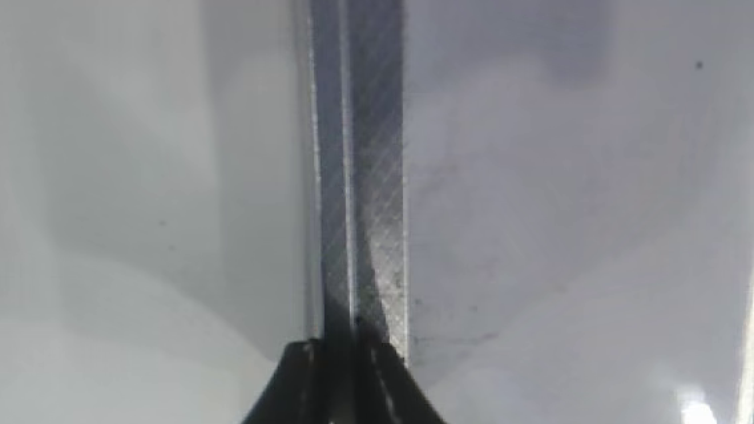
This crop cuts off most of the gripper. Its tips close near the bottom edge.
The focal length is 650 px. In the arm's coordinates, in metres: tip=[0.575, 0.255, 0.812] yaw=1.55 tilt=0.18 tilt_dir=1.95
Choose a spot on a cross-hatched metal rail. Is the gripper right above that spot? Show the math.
Cross-hatched metal rail: pixel (363, 186)
Going straight down, the gripper lands at: (336, 391)
Offset right in the picture ≈ 0.005 m
Offset up in the picture ≈ 0.040 m
Picture right, in the arm's axes = (cos(yaw), sin(yaw)) = (cos(1.55), sin(1.55)) = (0.021, 1.000)
Picture up, in the arm's axes = (-sin(yaw), cos(yaw)) = (-1.000, 0.021)
Move = offset right × picture right + offset up × picture up = 0.005 × (0.021, 1.000) + 0.040 × (-1.000, 0.021) = (-0.040, 0.006) m
Goal = tip + move = (0.575, 0.255) + (-0.040, 0.006) = (0.535, 0.261) m
Distance to move = √((-0.040)² + 0.006²) = 0.040 m
Lined up (within 0.02 m)? 0.040 ≥ 0.02, so no
